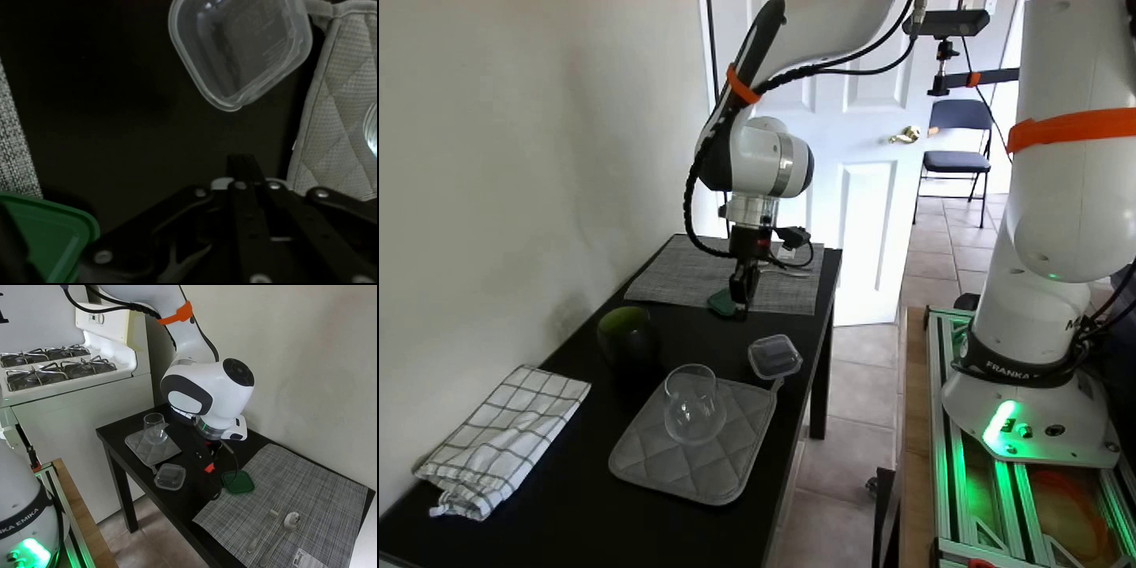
Question: Can you tell how far the lunchbox at (x=243, y=46) is from the camera?
Answer: 20.8 centimeters.

Question: How far is the lunchbox at (x=243, y=46) to the surface at (x=3, y=32)?
Answer: 14.8 centimeters.

Question: If I'm looking through this camera, how far away is the surface at (x=8, y=169)?
Answer: 17.4 centimeters.

Question: Can you tell how far the surface at (x=37, y=232) is from the camera?
Answer: 19.4 centimeters.

Question: So is the surface at (x=232, y=160) further from the camera than 40 centimeters, would you say?
Answer: No.

